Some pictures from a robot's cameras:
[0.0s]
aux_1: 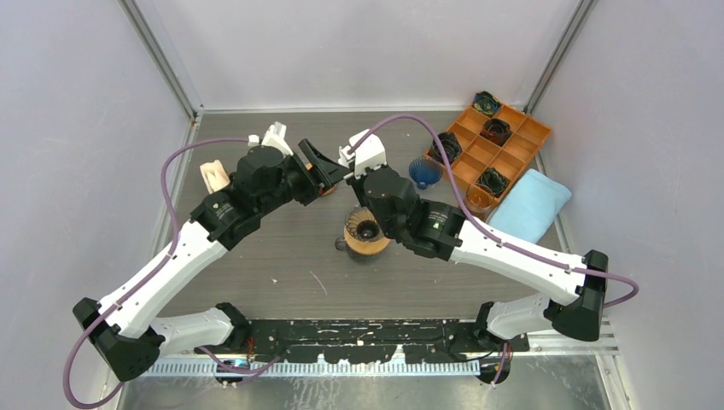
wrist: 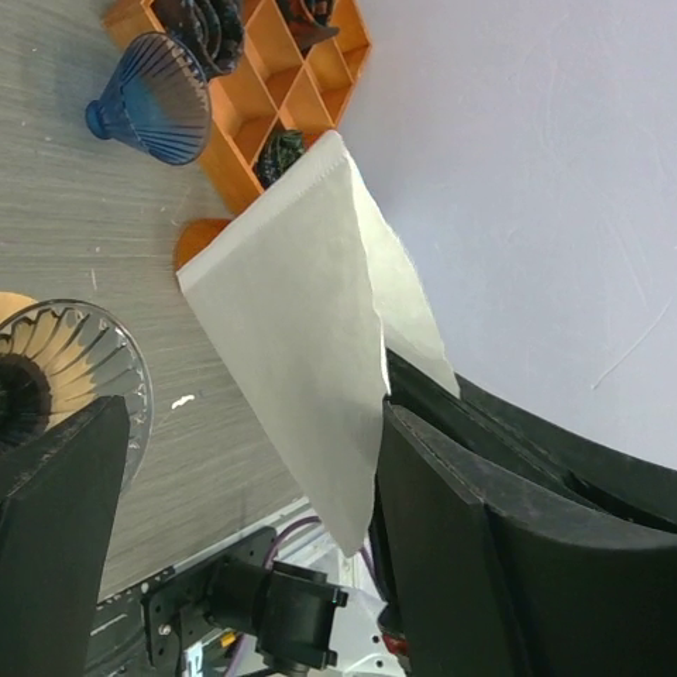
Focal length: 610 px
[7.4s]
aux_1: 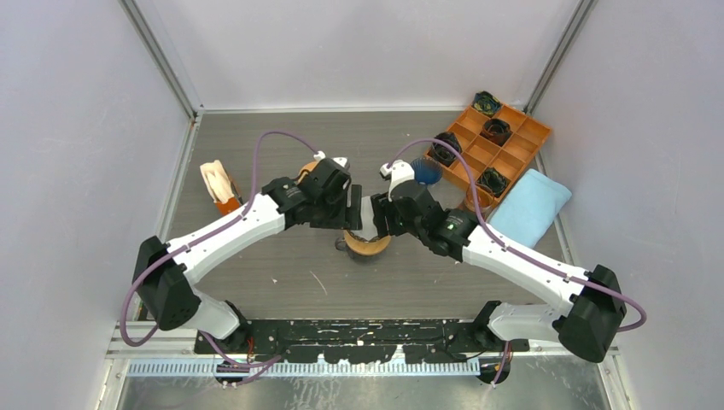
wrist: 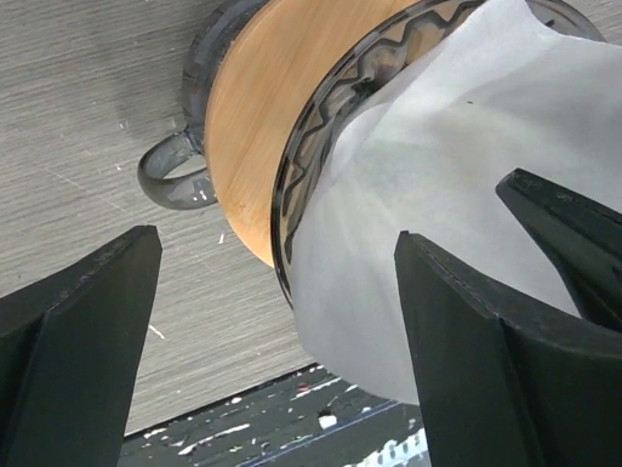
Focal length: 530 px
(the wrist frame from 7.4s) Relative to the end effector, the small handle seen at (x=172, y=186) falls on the left.
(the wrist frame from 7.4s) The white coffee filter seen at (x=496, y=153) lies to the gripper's right.
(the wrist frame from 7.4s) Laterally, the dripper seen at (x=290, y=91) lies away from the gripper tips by 0.2 inches to the right.
